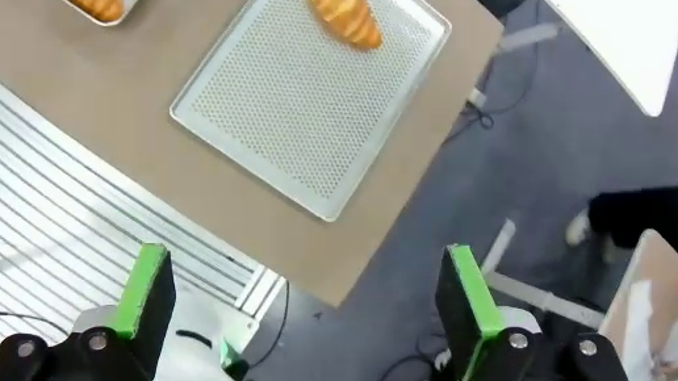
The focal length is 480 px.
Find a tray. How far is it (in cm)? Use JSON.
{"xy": [280, 99], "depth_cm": 73.2}
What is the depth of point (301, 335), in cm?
159.7
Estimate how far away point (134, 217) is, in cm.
79.5
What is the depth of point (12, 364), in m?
0.077
